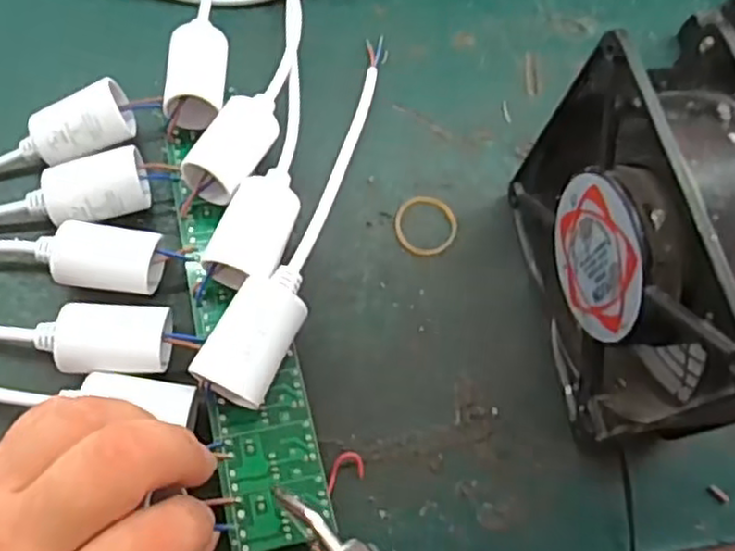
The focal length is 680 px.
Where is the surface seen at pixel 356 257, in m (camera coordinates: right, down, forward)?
(-0.006, -0.009, 0.317)

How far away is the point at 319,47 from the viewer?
352 millimetres

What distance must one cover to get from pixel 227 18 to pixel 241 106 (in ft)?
0.287

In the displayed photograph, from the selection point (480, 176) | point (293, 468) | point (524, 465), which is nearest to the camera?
point (293, 468)

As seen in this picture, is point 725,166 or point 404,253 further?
point 404,253

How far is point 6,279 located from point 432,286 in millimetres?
193

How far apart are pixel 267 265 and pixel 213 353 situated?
41 millimetres

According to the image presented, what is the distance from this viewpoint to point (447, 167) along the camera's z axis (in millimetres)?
341

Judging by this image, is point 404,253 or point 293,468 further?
point 404,253

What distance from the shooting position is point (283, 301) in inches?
10.39

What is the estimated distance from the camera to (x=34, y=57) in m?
0.339

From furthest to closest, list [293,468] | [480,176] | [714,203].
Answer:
[480,176]
[293,468]
[714,203]

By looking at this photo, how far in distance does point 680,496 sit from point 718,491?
0.048ft

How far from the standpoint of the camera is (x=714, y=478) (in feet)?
0.993

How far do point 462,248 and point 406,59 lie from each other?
11.2cm

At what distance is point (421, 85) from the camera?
14.16 inches

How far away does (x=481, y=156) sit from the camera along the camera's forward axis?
1.134 ft

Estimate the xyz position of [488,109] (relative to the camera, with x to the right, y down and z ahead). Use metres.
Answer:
(0.062, -0.087, 0.358)

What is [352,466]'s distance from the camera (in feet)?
0.930

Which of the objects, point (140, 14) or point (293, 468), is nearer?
point (293, 468)

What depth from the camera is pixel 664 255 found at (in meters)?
0.234

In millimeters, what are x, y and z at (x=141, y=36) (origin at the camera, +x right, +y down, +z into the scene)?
(-126, -133, 355)

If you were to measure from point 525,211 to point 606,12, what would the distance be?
149 millimetres
